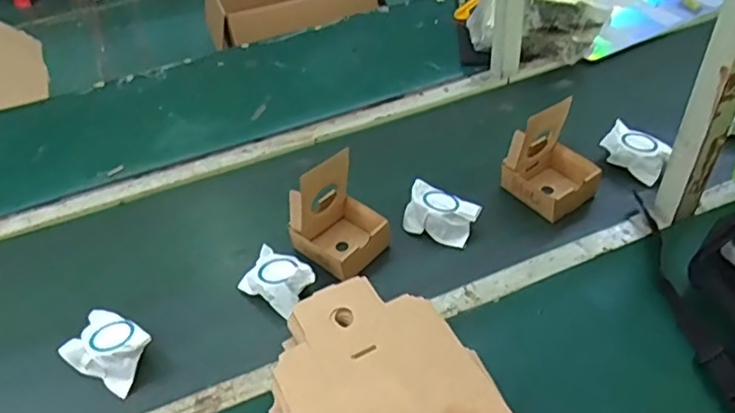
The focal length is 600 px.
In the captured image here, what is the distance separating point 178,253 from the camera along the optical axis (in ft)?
3.38

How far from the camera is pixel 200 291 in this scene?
103.9 cm

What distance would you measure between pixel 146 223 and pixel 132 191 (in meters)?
0.06

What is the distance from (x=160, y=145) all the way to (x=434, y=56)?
0.60 metres

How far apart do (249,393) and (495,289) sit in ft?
1.12

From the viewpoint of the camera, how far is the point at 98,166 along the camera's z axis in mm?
1077

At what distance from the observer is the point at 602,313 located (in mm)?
823

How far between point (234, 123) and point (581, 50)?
0.71 metres

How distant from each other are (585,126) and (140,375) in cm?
83.3

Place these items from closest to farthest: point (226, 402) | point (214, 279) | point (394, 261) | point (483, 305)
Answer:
point (226, 402), point (483, 305), point (394, 261), point (214, 279)

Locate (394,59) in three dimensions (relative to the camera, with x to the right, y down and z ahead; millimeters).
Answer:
(59, -315, 1282)

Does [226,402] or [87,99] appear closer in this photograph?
[226,402]

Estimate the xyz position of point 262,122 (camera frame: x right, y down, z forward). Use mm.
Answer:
(-203, -162, 1152)

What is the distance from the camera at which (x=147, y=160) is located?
42.82 inches

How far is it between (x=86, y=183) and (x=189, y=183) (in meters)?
0.19

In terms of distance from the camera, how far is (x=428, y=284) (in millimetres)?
860

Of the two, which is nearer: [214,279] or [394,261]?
[394,261]

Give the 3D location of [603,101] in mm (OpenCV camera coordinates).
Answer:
(418, -186, 1054)

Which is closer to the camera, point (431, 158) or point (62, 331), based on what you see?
point (62, 331)

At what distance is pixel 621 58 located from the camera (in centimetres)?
112.3

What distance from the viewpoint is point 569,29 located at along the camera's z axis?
1181mm

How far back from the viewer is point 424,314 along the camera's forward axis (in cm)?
66.8

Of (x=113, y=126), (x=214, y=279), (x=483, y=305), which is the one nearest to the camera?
(x=483, y=305)
